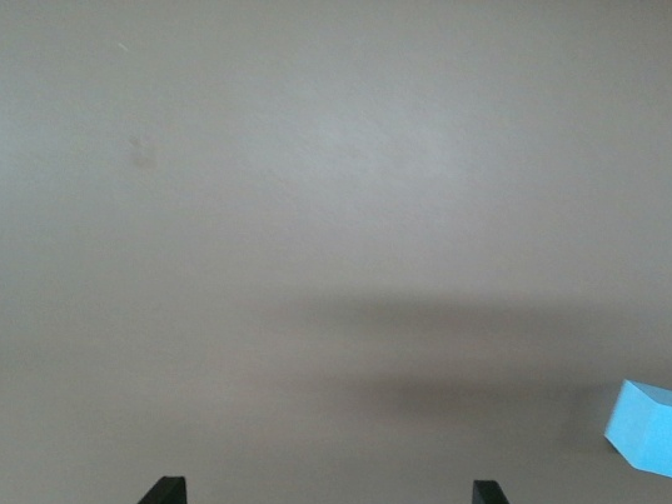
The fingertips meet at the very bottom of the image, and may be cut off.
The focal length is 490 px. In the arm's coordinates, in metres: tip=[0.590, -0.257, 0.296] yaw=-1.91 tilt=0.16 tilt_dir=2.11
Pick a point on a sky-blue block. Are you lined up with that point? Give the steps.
Sky-blue block: at (662, 430)
Spot straight below the gripper: (382, 306)
Offset right in the picture ≈ 0.232 m
Offset up in the picture ≈ -0.093 m
Picture right, in the arm's axes = (cos(yaw), sin(yaw)) = (cos(-1.91), sin(-1.91)) = (-0.333, -0.943)
Picture up, in the arm's axes = (-sin(yaw), cos(yaw)) = (0.943, -0.333)
Move = offset right × picture right + offset up × picture up = 0.232 × (-0.333, -0.943) + (-0.093) × (0.943, -0.333) = (-0.165, -0.188) m
New position = tip + move = (0.590, -0.257) + (-0.165, -0.188) = (0.425, -0.445) m
Distance to move = √((-0.165)² + (-0.188)²) = 0.250 m
Lined up (within 0.02 m)? 0.250 ≥ 0.02, so no
